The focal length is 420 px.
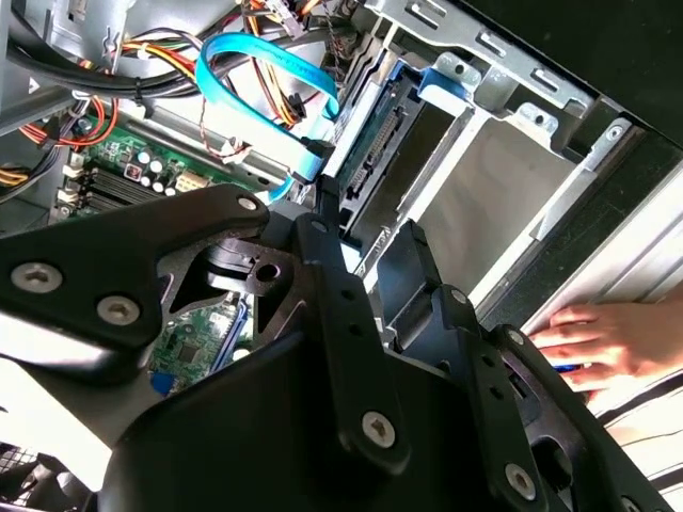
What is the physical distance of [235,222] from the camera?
0.099 meters

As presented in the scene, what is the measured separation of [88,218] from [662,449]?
0.691 m

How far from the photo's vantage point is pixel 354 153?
16.7cm

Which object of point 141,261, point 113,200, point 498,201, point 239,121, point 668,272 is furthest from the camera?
point 668,272

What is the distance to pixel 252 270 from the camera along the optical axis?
0.107 m

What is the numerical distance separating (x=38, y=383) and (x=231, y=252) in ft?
0.163

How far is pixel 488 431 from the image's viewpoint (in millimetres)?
75

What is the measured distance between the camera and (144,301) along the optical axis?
0.069 meters

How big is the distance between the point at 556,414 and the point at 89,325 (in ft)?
0.329

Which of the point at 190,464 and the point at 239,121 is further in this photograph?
the point at 239,121

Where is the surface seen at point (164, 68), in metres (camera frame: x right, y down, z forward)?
(-0.107, -0.113, 0.255)

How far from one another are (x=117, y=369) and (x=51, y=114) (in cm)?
25.2

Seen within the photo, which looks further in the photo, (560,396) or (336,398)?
(560,396)

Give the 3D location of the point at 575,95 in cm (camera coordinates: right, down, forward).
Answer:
(7.7, -5.2, 13.7)

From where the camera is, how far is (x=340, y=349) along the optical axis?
0.076 m

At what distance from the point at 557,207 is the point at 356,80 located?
0.111 metres

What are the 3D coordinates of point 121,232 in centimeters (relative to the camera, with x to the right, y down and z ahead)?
(-4.2, -0.4, 8.0)

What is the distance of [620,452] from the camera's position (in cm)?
9.3

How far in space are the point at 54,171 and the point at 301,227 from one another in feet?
0.938

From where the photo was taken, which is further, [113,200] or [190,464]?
[113,200]

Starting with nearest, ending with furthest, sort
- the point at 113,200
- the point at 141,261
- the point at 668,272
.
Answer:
the point at 141,261
the point at 113,200
the point at 668,272

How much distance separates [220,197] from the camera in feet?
0.343

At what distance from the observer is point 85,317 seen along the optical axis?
62 millimetres
